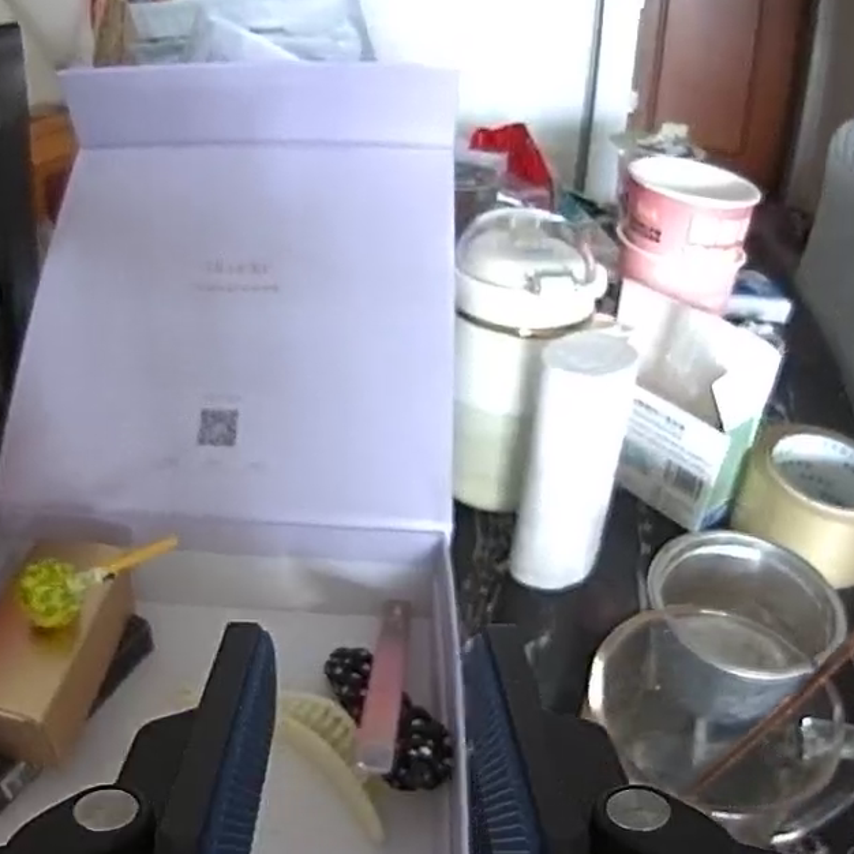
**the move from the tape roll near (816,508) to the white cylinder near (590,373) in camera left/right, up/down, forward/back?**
left: 14.6 cm, up: 6.9 cm and back: 4.4 cm

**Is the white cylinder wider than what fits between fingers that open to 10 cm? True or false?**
false

